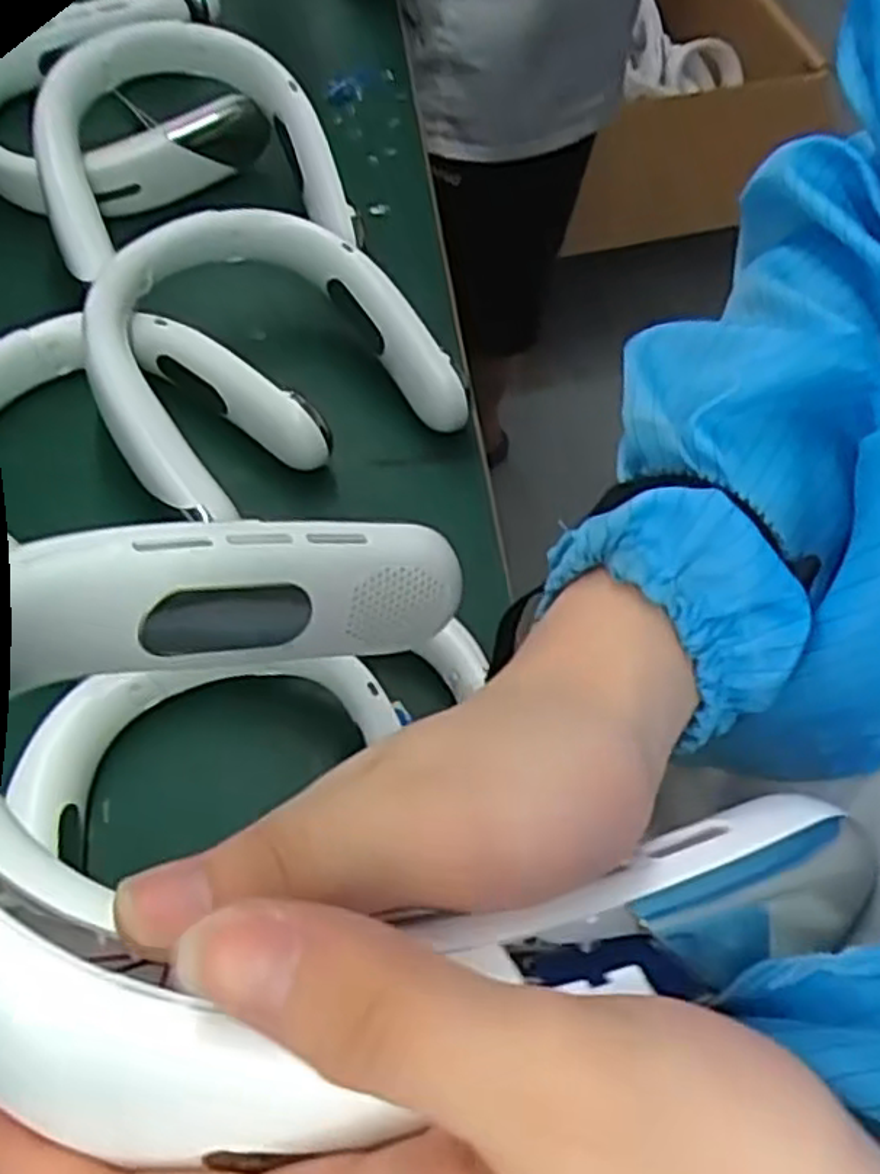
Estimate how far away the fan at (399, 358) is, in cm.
56.6
